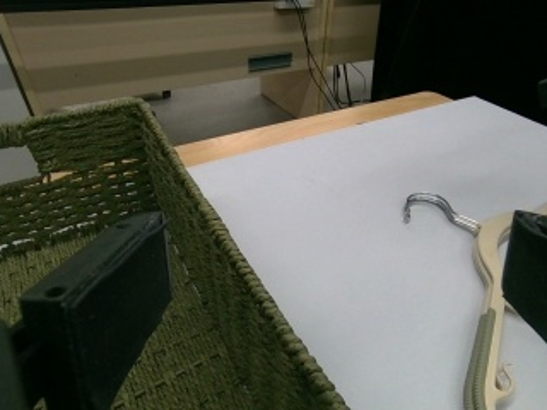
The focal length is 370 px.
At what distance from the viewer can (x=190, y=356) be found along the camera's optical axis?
10.29 inches

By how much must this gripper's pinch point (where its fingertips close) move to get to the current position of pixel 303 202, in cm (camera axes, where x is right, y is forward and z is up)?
(1.7, 29.9, 1.0)

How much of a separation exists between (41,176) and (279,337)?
0.268 m

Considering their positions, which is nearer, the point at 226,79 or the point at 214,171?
the point at 214,171

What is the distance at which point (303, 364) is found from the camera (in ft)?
0.448

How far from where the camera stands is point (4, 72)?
1151 millimetres

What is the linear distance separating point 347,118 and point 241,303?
51.0cm

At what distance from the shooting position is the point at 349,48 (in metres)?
1.721

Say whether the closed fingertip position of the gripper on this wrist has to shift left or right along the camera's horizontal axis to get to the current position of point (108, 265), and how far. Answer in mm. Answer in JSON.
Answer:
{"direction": "left", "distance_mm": 48}

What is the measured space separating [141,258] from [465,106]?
27.56 inches

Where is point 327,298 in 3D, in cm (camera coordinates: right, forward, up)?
(4.5, 30.7, -7.8)

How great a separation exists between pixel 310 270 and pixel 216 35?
1.320 m

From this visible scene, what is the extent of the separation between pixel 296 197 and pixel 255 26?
1268 millimetres

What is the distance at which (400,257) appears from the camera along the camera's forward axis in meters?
0.345

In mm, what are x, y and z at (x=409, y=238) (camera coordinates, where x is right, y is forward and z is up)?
(138, 367, -34)

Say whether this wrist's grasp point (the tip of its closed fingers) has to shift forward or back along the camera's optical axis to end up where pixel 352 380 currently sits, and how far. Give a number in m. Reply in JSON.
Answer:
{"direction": "forward", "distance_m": 0.138}

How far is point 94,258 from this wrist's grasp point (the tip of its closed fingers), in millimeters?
65

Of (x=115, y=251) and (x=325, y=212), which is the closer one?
(x=115, y=251)

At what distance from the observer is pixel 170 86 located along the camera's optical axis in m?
1.455

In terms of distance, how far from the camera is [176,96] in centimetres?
219.7

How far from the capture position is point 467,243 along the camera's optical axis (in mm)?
361

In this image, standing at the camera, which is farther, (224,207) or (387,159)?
(387,159)

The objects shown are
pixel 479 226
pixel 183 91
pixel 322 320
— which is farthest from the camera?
pixel 183 91

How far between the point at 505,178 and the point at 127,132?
445mm

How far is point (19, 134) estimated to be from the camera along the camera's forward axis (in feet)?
0.962

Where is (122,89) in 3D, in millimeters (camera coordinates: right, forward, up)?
(-546, 1381, 419)

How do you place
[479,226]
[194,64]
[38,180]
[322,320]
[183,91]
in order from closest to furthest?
1. [322,320]
2. [38,180]
3. [479,226]
4. [194,64]
5. [183,91]
